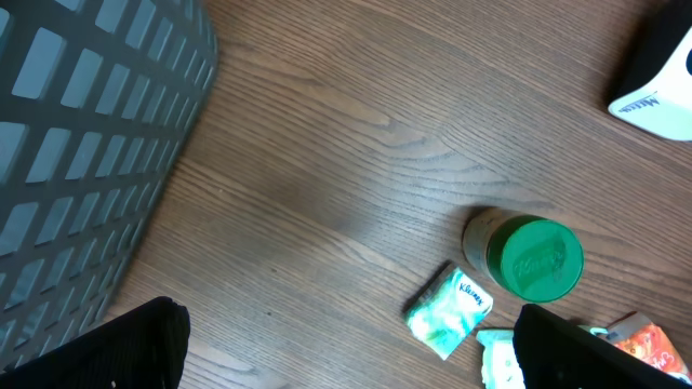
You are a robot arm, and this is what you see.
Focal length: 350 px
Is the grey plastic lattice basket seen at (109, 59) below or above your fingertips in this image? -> above
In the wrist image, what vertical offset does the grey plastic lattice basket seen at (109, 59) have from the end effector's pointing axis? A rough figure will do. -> up by 58 mm
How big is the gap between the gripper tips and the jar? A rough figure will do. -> 216 mm
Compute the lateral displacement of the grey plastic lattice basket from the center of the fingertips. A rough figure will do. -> left by 110 mm
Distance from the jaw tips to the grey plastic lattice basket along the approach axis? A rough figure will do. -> 102 mm
